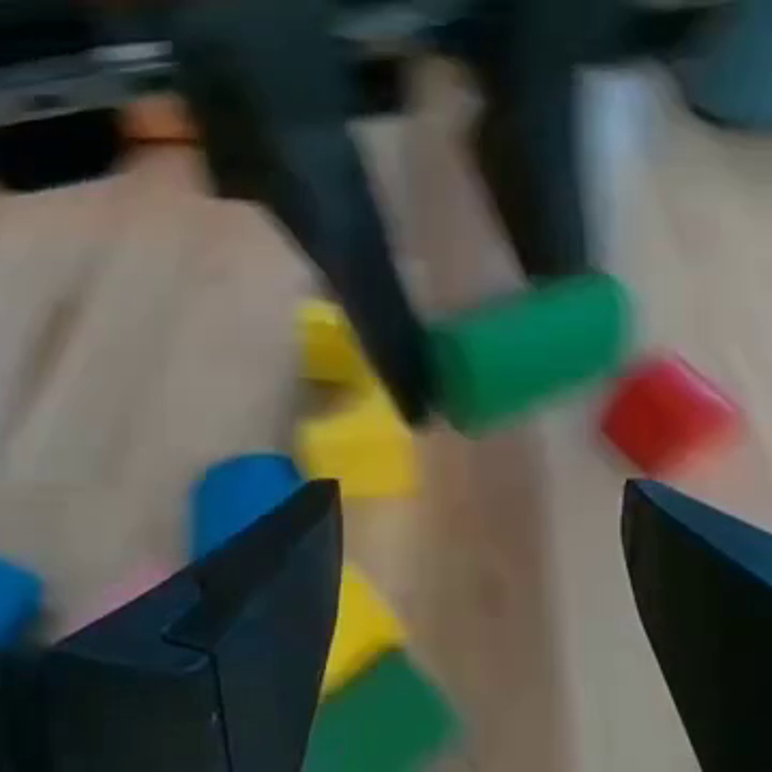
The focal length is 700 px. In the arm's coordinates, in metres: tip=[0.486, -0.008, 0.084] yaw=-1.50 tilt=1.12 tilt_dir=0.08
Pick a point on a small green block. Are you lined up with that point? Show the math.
Small green block: at (384, 728)
Where the gripper would land, going straight down: (472, 707)
Error right in the image ≈ -0.021 m
Error up in the image ≈ -0.010 m
Image right, in the arm's axes = (cos(yaw), sin(yaw)) = (cos(-1.50), sin(-1.50)) = (0.071, -0.997)
Image up, in the arm's axes = (-sin(yaw), cos(yaw)) = (0.997, 0.071)
Move = error right · image right + error up · image up = -0.021 · (0.071, -0.997) + (-0.010) · (0.997, 0.071) = (-0.011, 0.020) m
Target = tip + move = (0.486, -0.008) + (-0.011, 0.020) = (0.475, 0.012) m
Distance to move = √((-0.011)² + 0.020²) = 0.023 m
Lined up (within 0.02 m)? 0.023 ≥ 0.02, so no
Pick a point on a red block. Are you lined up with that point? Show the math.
Red block: at (672, 419)
Where the gripper would land, going straight down: (472, 707)
Error right in the image ≈ 0.065 m
Error up in the image ≈ 0.079 m
Image right, in the arm's axes = (cos(yaw), sin(yaw)) = (cos(-1.50), sin(-1.50)) = (0.071, -0.997)
Image up, in the arm's axes = (-sin(yaw), cos(yaw)) = (0.997, 0.071)
Move = error right · image right + error up · image up = 0.065 · (0.071, -0.997) + 0.079 · (0.997, 0.071) = (0.083, -0.059) m
Target = tip + move = (0.486, -0.008) + (0.083, -0.059) = (0.569, -0.067) m
Distance to move = √(0.083² + (-0.059)²) = 0.102 m
Lined up (within 0.02 m)? 0.102 ≥ 0.02, so no
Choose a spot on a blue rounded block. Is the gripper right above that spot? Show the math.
Blue rounded block: at (247, 483)
Where the gripper would land, going straight down: (472, 707)
Error right in the image ≈ -0.061 m
Error up in the image ≈ 0.053 m
Image right, in the arm's axes = (cos(yaw), sin(yaw)) = (cos(-1.50), sin(-1.50)) = (0.071, -0.997)
Image up, in the arm's axes = (-sin(yaw), cos(yaw)) = (0.997, 0.071)
Move = error right · image right + error up · image up = -0.061 · (0.071, -0.997) + 0.053 · (0.997, 0.071) = (0.049, 0.065) m
Target = tip + move = (0.486, -0.008) + (0.049, 0.065) = (0.535, 0.057) m
Distance to move = √(0.049² + 0.065²) = 0.081 m
Lined up (within 0.02 m)? 0.081 ≥ 0.02, so no
